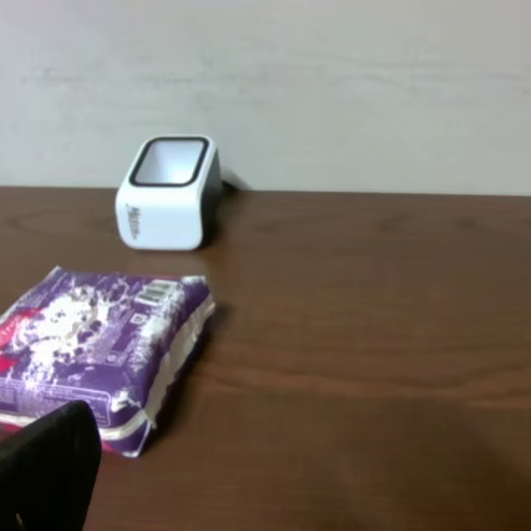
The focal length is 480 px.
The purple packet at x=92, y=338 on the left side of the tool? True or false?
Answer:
true
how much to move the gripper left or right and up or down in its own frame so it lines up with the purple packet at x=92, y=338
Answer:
Shift 14.2 cm left and 8.7 cm down.
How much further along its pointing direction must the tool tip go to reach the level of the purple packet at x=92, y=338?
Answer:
Something like 16.7 cm.
